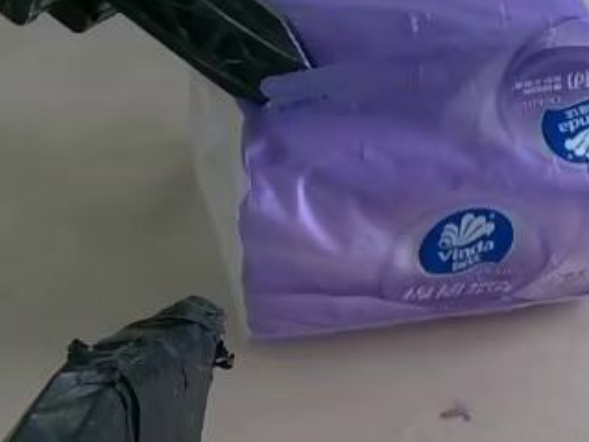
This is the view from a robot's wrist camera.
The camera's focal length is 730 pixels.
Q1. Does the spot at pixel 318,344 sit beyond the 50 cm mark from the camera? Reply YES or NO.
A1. NO

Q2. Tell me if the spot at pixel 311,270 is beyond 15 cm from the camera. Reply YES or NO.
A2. YES

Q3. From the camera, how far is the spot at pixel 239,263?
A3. Estimated at 20.4 cm.

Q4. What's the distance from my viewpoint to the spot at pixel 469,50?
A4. Somewhere near 20.2 cm.

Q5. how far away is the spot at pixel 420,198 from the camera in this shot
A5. Maybe 19.0 cm.

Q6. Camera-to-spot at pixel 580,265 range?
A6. Looks like 21.2 cm.

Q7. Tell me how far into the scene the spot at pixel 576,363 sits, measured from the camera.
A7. 22.6 cm.

